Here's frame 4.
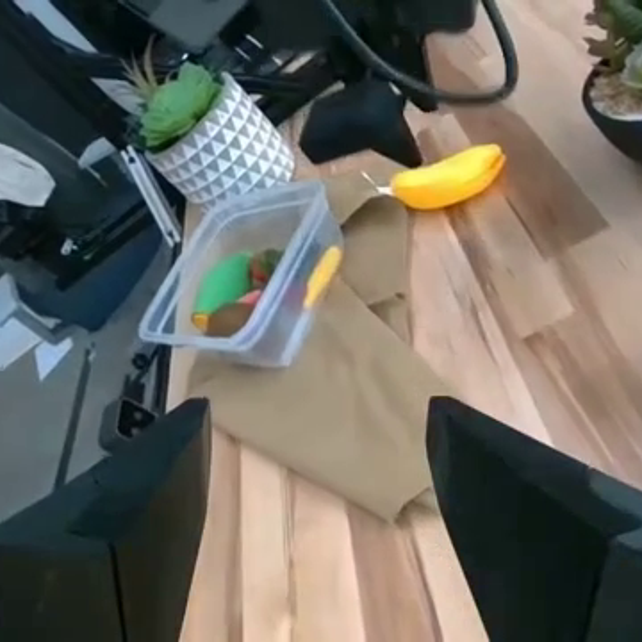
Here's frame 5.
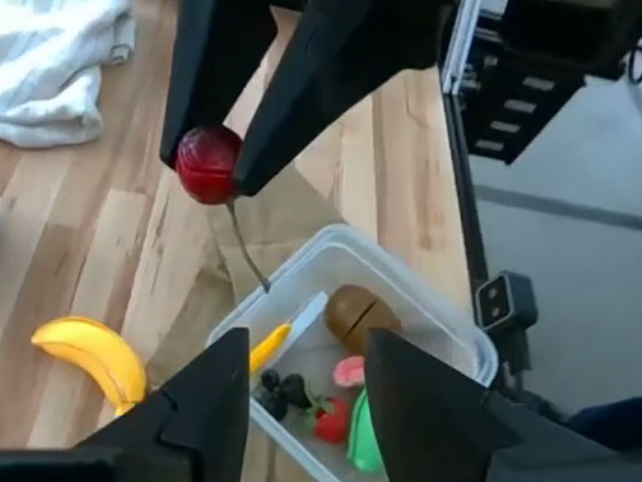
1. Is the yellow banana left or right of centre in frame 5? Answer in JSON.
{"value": "left"}
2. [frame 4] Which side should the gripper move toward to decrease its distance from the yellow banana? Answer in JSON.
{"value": "right"}
